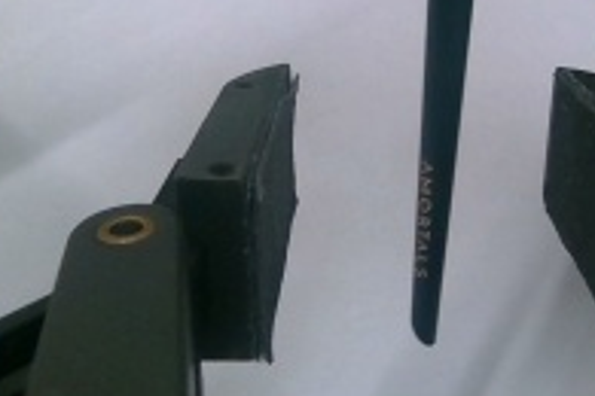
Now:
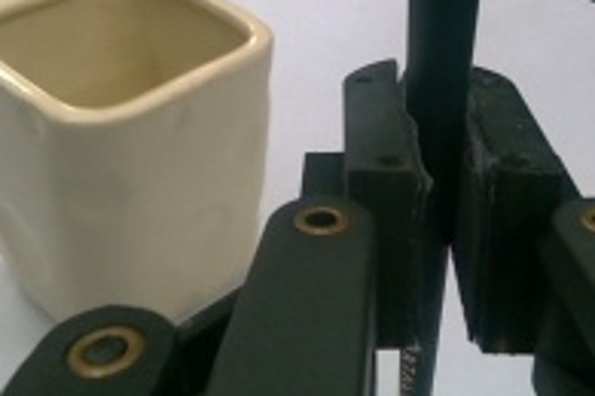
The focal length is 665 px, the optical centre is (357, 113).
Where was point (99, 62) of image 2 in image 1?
out of view
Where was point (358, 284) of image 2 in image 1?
on the gripper
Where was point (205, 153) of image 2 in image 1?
out of view
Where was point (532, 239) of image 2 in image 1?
on the gripper
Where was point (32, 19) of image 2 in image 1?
out of view
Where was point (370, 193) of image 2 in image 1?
on the gripper
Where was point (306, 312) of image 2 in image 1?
on the gripper
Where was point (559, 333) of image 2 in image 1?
on the gripper
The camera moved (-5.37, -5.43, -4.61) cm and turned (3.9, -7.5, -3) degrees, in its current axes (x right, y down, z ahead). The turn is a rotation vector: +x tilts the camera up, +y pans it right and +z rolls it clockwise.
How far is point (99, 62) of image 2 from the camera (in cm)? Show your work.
Match in image 1: out of view, so can't triangulate
Depth by eye ≈ 25.4 cm
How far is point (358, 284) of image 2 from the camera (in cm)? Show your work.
Match in image 1: it moves with the camera, so can't triangulate
Depth by eye ≈ 6.4 cm
